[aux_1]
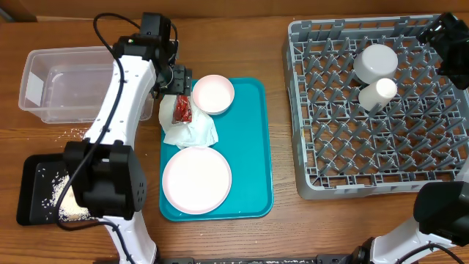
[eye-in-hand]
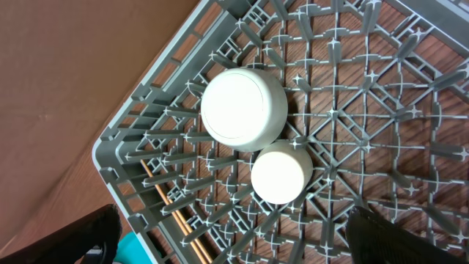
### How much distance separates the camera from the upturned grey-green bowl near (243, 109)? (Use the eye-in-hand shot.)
Roughly 11 in

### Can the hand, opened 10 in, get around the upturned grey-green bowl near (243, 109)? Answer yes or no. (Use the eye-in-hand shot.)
Yes

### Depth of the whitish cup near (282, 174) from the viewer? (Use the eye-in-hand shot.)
Roughly 10 in

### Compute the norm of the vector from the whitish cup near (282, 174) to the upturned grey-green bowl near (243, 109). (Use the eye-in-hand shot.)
Roughly 4 in

